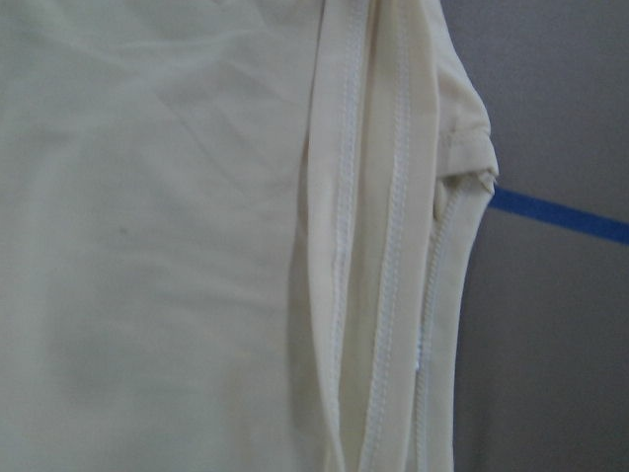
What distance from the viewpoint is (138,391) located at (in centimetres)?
18.2

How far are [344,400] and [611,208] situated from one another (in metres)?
0.15

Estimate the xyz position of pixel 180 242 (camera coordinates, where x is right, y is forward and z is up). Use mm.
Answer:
(-55, 187, -3)

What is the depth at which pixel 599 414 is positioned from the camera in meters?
0.20

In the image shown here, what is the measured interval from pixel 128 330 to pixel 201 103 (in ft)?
0.32

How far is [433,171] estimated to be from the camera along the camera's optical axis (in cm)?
20.1

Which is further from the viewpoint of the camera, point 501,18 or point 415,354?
point 501,18

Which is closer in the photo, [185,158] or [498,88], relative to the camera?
[185,158]

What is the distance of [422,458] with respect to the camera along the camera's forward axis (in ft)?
0.62

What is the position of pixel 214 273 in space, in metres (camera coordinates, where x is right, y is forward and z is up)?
(-0.041, 0.188, -0.015)

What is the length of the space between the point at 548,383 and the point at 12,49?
10.50 inches

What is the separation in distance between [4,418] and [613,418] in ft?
0.83

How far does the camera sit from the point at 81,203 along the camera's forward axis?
0.607 feet

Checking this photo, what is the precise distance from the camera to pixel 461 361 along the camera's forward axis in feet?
0.65

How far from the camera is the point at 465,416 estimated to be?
19.6cm

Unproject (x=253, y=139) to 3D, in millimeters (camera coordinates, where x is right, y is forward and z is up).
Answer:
(-26, 196, 41)

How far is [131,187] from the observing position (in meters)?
0.19

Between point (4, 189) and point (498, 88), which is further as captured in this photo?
point (498, 88)

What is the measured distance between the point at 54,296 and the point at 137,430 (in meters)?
0.06

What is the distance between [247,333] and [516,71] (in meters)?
0.17

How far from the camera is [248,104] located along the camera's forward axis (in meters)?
0.20
